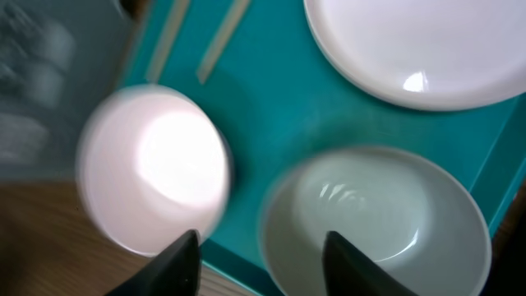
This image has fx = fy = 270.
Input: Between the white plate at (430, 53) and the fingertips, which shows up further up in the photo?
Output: The white plate at (430, 53).
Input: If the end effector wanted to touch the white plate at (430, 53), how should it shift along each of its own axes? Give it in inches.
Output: 4.7 inches right, 2.1 inches up and 4.9 inches forward.
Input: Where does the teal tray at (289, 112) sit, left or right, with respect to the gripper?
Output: Right.
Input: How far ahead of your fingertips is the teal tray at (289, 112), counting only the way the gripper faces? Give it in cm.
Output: ~13.4 centimetres.
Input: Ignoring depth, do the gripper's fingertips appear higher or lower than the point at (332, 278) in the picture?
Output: Higher.
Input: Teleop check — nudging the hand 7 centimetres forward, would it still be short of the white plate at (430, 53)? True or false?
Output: True.
